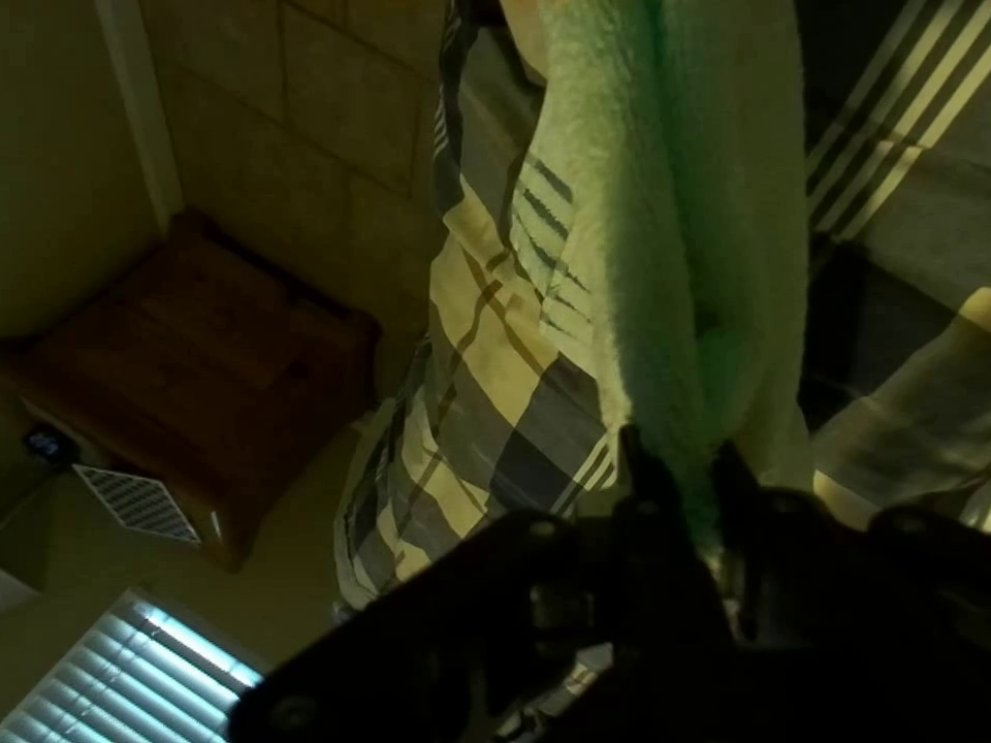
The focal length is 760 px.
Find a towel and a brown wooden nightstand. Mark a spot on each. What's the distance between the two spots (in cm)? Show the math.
Towel: at (668, 137), depth ≈ 15.0 cm
Brown wooden nightstand: at (200, 375), depth ≈ 198.1 cm
Offset in the image plane ≈ 92.3 cm
Depth offset = 198.1 - 15.0 = 183.1 cm
Straight-line distance = √(offset in the image plane² + depth offset²) = √(92.3² + 183.1²) = 205.0 cm
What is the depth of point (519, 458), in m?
0.646
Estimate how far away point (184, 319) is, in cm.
205.8
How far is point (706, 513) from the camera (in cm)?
15.0
